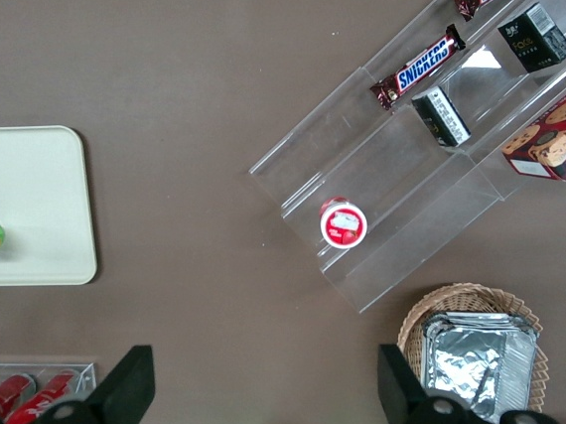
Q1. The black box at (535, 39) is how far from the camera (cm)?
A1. 43.9

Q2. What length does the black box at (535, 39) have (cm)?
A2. 6.9

